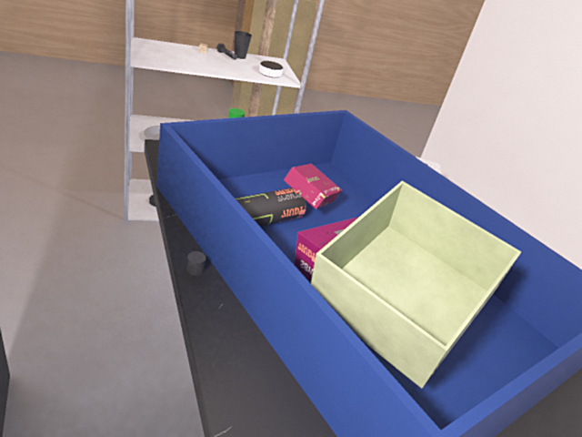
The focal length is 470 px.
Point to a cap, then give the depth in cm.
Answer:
(195, 263), 64.3 cm

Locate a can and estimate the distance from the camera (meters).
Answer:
(274,206), 0.753 meters

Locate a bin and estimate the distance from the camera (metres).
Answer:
(412, 278), 0.577 metres

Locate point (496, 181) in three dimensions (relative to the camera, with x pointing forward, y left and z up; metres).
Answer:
(1.017, -0.445, 0.080)

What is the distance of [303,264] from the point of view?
68.6 centimetres

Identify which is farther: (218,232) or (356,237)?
(218,232)

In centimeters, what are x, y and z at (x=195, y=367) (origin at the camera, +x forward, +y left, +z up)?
(53.6, 10.9, -17.0)

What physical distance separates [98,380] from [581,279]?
1156 millimetres

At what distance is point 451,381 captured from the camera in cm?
59.2

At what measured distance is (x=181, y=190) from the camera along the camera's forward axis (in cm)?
72.8

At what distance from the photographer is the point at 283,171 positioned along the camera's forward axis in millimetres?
946

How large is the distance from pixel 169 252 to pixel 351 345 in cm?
34.0

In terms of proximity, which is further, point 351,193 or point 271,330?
point 351,193

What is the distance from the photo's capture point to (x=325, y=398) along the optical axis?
0.507 meters

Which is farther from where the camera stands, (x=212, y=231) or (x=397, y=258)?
(x=212, y=231)

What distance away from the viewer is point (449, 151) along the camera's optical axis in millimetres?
1145

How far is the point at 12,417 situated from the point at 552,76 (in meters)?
1.408

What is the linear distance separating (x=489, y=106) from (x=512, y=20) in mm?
176

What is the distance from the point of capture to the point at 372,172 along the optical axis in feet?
3.043

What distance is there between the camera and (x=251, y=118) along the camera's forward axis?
83.5cm

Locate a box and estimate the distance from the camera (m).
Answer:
(312, 185), 0.765 m
